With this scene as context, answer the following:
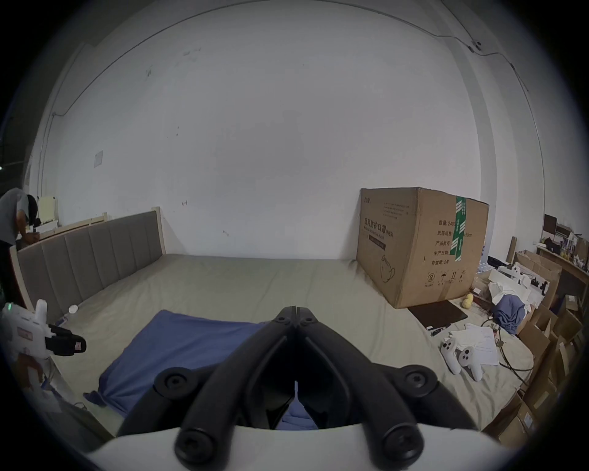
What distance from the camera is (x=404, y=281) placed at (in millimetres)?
590

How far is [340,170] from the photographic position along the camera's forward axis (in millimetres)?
1067

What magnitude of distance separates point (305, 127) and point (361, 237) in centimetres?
82.2

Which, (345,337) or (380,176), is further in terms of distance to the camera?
(380,176)

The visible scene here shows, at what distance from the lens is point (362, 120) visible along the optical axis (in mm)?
971

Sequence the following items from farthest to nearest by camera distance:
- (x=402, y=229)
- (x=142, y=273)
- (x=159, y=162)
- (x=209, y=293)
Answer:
(x=159, y=162)
(x=142, y=273)
(x=209, y=293)
(x=402, y=229)

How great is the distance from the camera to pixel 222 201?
3.686ft

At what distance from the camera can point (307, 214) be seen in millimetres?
1138

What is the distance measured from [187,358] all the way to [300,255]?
94.0cm

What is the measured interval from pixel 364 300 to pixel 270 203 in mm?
806

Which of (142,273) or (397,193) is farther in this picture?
(142,273)

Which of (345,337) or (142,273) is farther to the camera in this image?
(142,273)

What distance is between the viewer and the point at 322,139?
3.340ft

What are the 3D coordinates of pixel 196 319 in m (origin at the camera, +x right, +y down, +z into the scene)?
(-0.354, 0.304, 0.520)

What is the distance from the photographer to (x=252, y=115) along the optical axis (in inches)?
38.55

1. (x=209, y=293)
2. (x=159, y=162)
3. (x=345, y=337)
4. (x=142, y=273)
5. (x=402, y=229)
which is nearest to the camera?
(x=345, y=337)

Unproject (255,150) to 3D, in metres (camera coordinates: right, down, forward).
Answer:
(-0.257, -0.562, 1.042)

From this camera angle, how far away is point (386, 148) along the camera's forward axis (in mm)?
1012

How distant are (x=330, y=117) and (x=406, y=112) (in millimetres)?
626

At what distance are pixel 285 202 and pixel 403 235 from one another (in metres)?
0.742

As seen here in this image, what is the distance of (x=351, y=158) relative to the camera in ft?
3.425

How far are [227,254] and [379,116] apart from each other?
149.1cm

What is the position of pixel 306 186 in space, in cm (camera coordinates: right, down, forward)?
(8.0, -32.1, 109.6)
